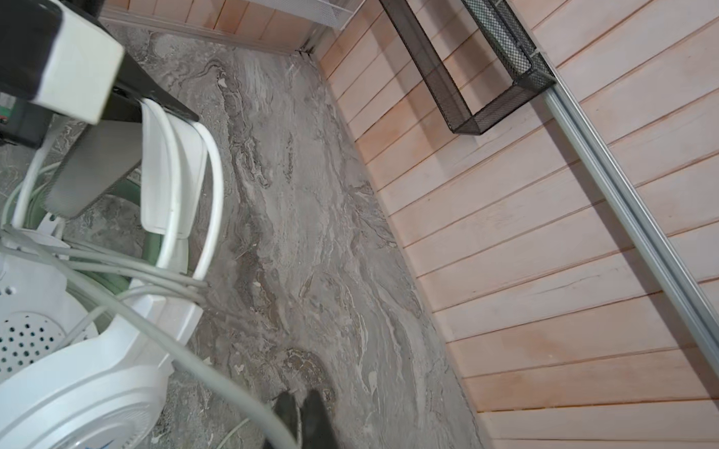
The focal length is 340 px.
**Estimate depth: the white headset at x=44, y=392.**
Roughly 138 mm from the viewpoint.

**Range to the spot at x=679, y=136?**
557 mm from the camera.

**Please determine whether the spot at x=627, y=119 is closer to the camera than the spot at x=150, y=413. Answer yes or no.**
no

**For this image, is the camera closer to the spot at x=342, y=335 or not, when compared with the spot at x=339, y=175? Answer yes or no.**
yes

**What is the distance between the spot at x=627, y=119 and the spot at x=679, y=136, measured point to point?**
Looks like 60 mm.

